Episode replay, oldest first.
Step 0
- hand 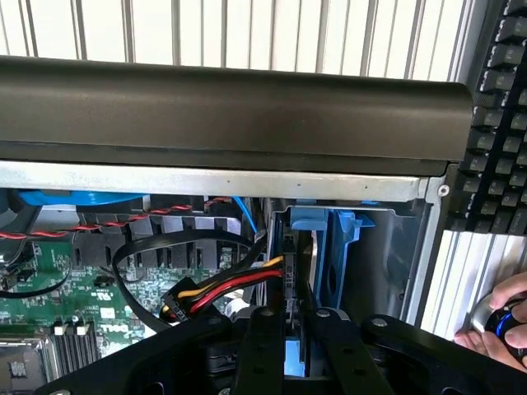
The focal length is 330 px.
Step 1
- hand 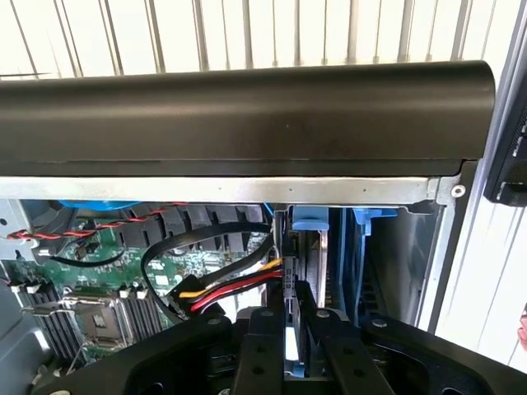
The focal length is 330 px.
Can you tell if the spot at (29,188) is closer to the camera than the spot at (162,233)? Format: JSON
{"answer": true}
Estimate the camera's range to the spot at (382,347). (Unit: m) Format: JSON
{"answer_m": 0.096}
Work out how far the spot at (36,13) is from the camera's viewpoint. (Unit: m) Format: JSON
{"answer_m": 0.274}
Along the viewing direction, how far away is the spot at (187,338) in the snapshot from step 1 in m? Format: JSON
{"answer_m": 0.091}
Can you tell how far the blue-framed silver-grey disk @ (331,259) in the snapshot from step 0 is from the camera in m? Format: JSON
{"answer_m": 0.205}
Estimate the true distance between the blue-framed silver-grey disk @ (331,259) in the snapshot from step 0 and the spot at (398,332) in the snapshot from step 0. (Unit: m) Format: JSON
{"answer_m": 0.110}
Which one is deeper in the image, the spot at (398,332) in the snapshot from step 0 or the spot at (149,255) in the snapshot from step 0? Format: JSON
{"answer": "spot at (149,255) in the snapshot from step 0"}
